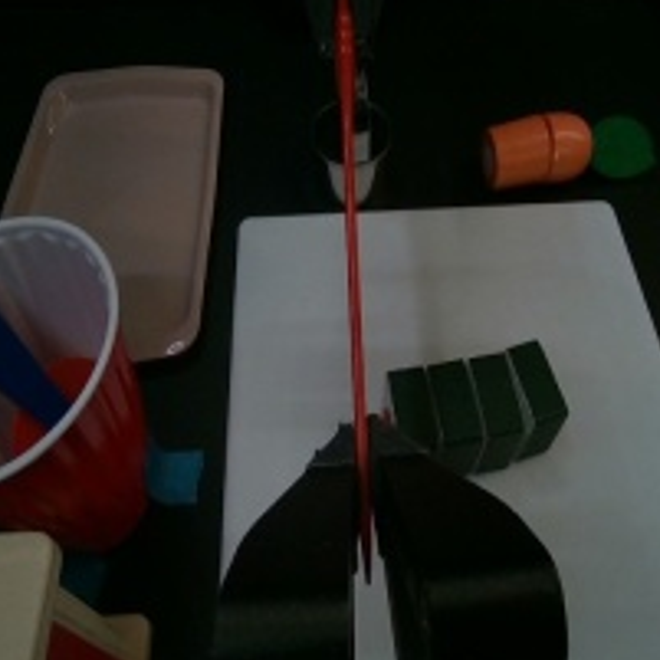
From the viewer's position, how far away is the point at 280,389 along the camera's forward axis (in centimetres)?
29.4

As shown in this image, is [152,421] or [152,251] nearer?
[152,421]

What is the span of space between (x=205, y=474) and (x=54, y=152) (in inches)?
9.45

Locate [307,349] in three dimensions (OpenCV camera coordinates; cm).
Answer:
(-1.3, 0.9, 30.4)

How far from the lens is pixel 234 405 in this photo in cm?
29.0

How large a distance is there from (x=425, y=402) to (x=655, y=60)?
33.8 centimetres

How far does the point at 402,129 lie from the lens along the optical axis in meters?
0.386

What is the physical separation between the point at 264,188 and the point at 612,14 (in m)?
0.333

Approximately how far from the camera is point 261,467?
0.896ft

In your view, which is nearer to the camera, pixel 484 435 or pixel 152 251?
pixel 484 435

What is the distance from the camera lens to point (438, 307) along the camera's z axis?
0.314m

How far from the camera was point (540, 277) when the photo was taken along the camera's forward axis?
1.052 feet

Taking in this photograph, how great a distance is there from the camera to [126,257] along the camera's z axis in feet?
1.120

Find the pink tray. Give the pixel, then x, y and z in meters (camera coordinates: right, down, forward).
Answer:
(119,152), at (-0.156, -0.098, 0.385)

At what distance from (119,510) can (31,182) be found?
0.223m

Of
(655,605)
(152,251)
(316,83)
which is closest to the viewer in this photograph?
(655,605)

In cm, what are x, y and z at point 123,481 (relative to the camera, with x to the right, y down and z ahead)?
(-9.6, 5.3, 23.4)

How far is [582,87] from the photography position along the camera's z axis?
1.317ft
